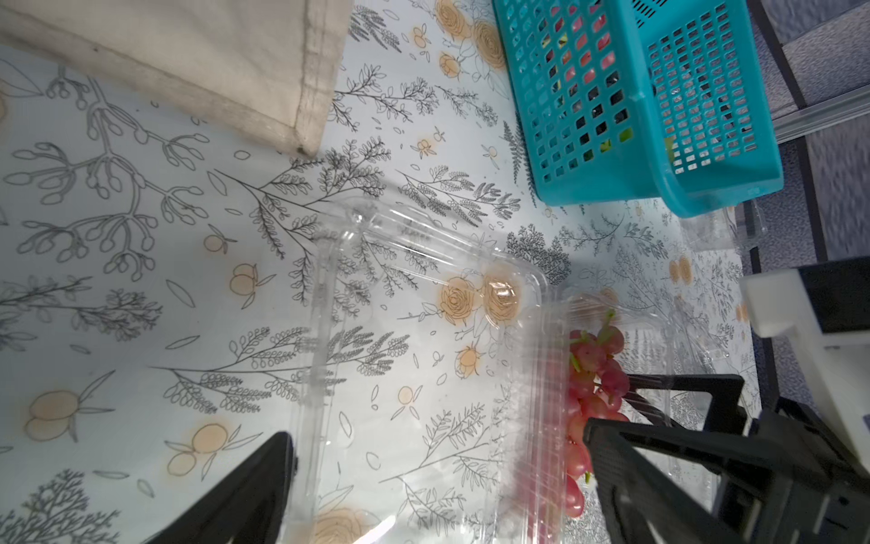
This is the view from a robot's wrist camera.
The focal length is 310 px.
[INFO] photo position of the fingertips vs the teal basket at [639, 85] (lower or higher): lower
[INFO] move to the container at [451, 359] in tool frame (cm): right: 0.8, down: 4.9 and forward: 8.9
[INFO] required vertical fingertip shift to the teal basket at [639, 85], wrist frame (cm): up: 9.6
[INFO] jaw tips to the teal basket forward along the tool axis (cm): 11.7
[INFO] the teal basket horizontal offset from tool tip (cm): right: 10.2
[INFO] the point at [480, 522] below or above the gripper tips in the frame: below
